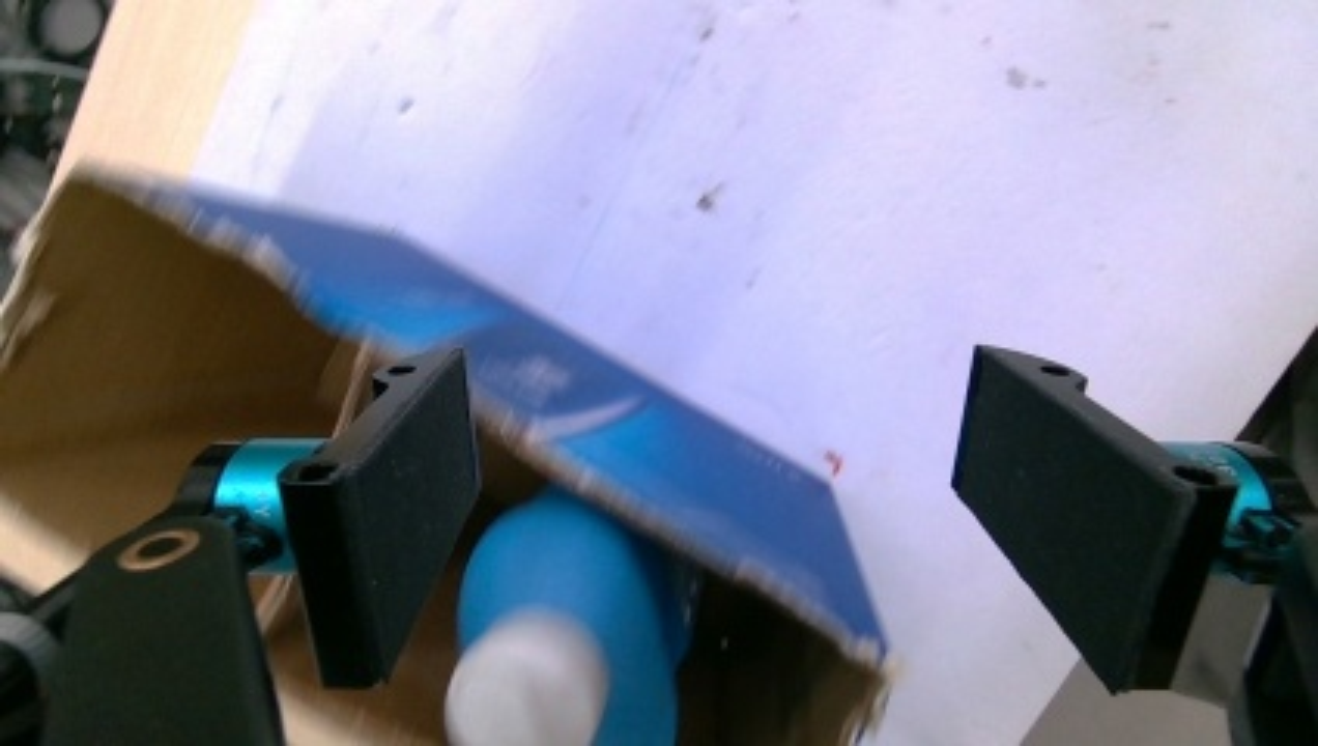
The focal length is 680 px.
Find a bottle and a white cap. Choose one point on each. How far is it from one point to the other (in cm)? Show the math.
Bottle: at (579, 598), depth ≈ 15.6 cm
White cap: at (529, 688), depth ≈ 13.7 cm
Gap in the image plane ≈ 1.5 cm
Depth gap = 15.6 - 13.7 = 1.9 cm
Straight-line distance = √(gap in the image plane² + depth gap²) = √(1.5² + 1.9²) = 2.4 cm
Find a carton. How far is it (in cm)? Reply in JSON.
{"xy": [206, 312], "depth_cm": 24.8}
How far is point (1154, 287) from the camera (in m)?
0.296
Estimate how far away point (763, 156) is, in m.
0.311
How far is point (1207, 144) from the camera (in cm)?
28.7
